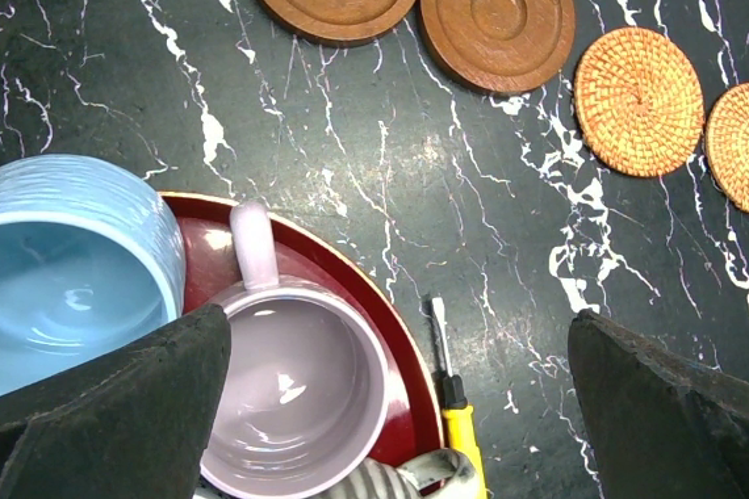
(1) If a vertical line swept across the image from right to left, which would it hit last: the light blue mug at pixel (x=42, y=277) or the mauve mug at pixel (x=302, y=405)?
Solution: The light blue mug
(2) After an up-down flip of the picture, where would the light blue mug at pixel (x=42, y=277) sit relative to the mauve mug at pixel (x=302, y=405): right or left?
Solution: Left
